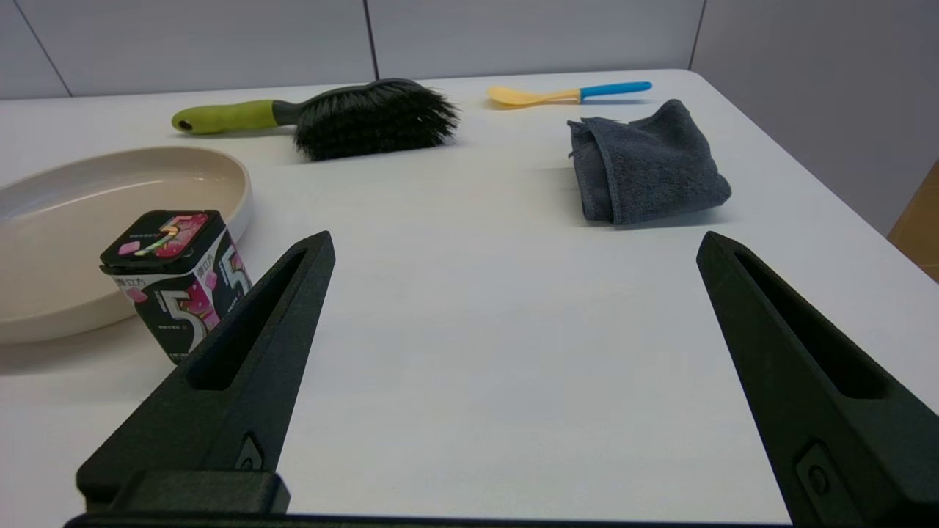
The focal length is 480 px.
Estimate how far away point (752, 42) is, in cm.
57.3
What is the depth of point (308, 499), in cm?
22.8
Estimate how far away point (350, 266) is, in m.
0.350
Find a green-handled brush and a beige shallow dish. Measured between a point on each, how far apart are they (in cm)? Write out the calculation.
Green-handled brush: pixel (386, 116), depth ≈ 45.5 cm
Beige shallow dish: pixel (73, 206), depth ≈ 41.3 cm
Gap in the image plane ≈ 28.3 cm
Depth gap = 45.5 - 41.3 = 4.2 cm
Total distance = √(gap in the image plane² + depth gap²) = √(28.3² + 4.2²) = 28.6 cm
